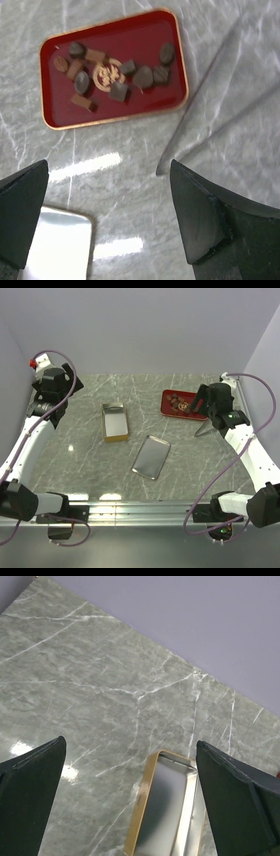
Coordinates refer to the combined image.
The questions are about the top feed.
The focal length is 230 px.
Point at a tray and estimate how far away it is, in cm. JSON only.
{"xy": [159, 98], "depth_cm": 36.2}
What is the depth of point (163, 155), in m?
0.355
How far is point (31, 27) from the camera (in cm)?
43.8
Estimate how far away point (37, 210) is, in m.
0.133
